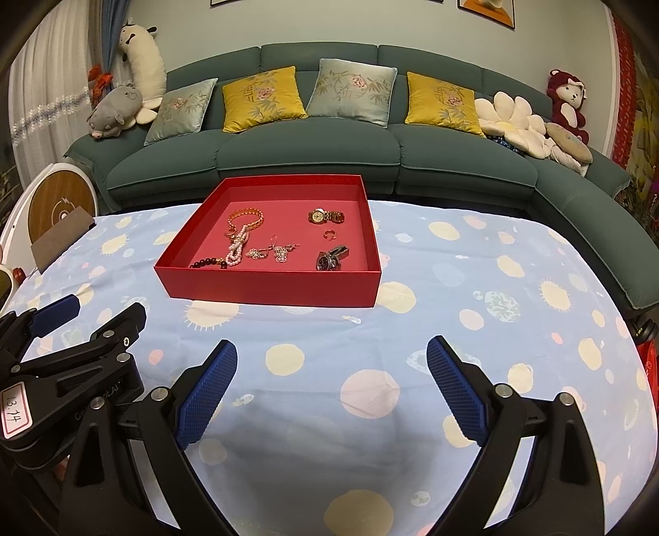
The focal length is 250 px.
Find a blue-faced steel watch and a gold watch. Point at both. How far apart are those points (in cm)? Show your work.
Blue-faced steel watch: pixel (332, 259), depth ≈ 29.1 cm
Gold watch: pixel (325, 216), depth ≈ 37.2 cm
Offset across the image ≈ 6.7 cm
Depth offset = 37.2 - 29.1 = 8.1 cm
Total distance = √(offset across the image² + depth offset²) = √(6.7² + 8.1²) = 10.5 cm
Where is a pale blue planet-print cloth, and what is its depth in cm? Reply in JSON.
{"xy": [474, 289], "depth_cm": 27.1}
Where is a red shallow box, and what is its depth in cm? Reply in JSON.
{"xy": [268, 287], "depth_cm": 23.7}
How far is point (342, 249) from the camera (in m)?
0.314
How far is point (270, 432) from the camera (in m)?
0.159
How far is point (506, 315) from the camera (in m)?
0.238
